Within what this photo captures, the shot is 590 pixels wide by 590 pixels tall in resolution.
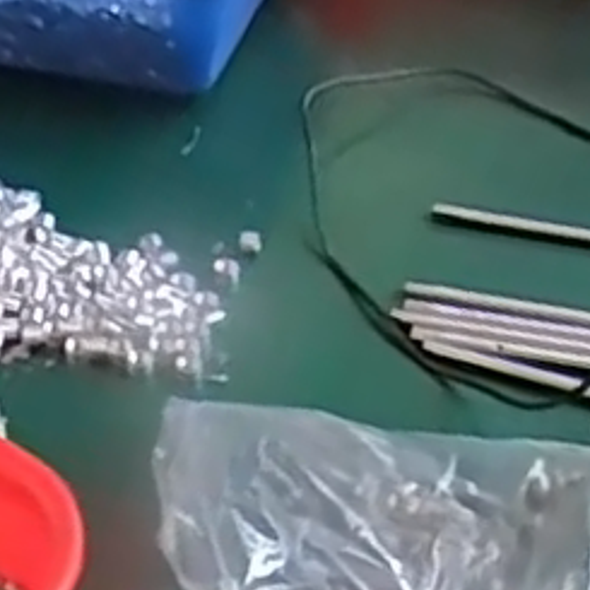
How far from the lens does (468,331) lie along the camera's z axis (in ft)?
2.128

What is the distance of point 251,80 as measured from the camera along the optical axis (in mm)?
817

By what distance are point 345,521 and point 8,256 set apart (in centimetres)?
25.2

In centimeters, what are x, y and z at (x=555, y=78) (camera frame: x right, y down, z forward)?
(15.5, -12.9, 82.5)

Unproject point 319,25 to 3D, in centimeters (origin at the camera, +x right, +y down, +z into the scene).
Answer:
(1.5, -17.1, 87.0)

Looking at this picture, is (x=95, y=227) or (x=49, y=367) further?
(x=95, y=227)

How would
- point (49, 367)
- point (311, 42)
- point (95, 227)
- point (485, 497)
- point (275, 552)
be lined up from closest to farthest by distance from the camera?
point (275, 552) < point (485, 497) < point (49, 367) < point (95, 227) < point (311, 42)

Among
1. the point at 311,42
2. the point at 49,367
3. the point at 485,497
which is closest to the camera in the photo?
the point at 485,497

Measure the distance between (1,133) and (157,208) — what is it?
12.0cm

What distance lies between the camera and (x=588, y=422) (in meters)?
0.605

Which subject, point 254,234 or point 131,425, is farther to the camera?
point 254,234

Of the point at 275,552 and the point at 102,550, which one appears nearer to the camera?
the point at 275,552

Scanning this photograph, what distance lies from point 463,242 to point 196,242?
13.7 cm

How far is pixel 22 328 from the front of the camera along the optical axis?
0.644m

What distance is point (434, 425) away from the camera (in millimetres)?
612

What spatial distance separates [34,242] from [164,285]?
7.5cm

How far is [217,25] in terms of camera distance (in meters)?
0.751

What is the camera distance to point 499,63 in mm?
842

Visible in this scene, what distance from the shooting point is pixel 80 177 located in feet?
2.431

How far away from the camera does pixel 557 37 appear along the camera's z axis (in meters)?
0.868

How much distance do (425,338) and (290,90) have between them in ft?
0.737

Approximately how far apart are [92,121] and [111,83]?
0.032 metres

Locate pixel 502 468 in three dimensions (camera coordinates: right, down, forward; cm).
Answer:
(8.9, 7.5, 58.9)
